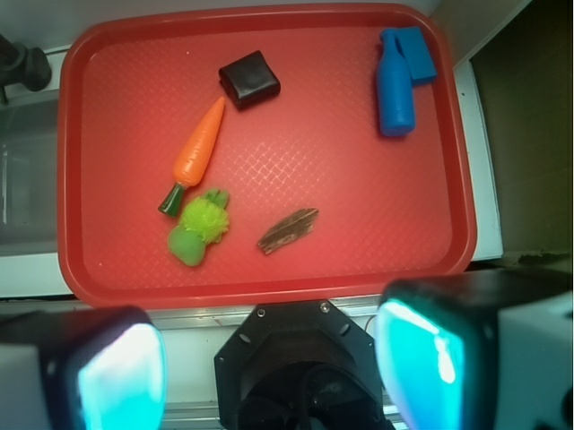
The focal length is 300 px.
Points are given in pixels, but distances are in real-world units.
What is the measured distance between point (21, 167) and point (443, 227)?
47.5 cm

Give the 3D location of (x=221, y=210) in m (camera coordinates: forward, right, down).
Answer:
(0.287, -0.049, -0.008)

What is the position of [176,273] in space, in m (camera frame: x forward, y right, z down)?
(0.297, -0.097, 0.055)

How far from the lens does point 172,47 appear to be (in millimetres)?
318

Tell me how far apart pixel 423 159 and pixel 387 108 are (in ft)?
0.221

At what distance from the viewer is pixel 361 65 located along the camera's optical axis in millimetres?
318

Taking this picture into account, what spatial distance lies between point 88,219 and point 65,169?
56mm

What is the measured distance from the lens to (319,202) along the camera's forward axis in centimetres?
30.6

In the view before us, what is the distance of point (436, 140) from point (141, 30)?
34.5cm

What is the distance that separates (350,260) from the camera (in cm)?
30.0

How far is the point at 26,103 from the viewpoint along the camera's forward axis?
1.062 feet

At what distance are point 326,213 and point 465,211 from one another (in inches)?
5.59

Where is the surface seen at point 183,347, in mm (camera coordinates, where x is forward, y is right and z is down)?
(301, -92, 132)

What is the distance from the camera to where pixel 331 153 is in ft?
1.018

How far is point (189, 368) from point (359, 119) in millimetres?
317

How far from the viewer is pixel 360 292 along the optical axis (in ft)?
0.936

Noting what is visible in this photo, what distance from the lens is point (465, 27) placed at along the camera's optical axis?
28.1cm

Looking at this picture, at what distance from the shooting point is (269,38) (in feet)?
1.050
